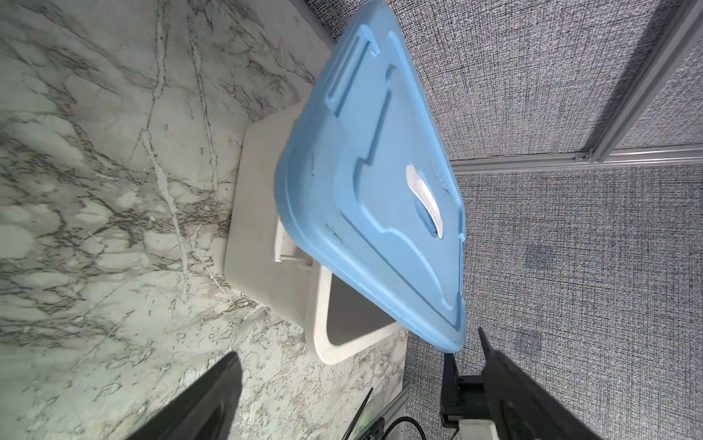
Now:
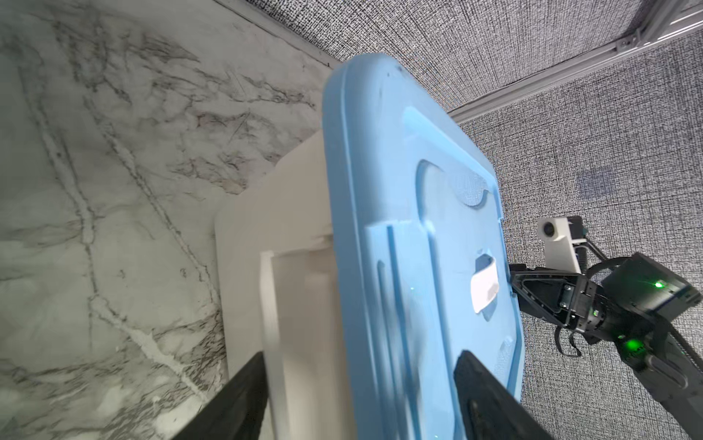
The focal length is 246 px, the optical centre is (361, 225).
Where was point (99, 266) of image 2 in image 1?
[155, 113]
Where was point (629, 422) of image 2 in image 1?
out of view
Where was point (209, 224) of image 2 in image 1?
[229, 131]
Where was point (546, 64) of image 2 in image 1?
[523, 151]
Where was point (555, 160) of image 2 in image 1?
[513, 229]
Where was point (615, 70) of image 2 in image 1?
[572, 175]
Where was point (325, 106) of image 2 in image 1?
[331, 57]
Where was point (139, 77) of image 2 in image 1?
[223, 19]
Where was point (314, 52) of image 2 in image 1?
hidden
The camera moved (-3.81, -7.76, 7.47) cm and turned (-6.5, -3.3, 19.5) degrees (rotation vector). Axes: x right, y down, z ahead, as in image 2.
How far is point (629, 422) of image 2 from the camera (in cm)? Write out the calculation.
In image 1: out of view, so can't triangulate
Depth ≈ 63.3 cm
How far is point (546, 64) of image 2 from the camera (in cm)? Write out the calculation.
In image 1: (523, 151)
Lens distortion: small, but non-square pixels can throw off triangulation
Depth ≈ 60.8 cm
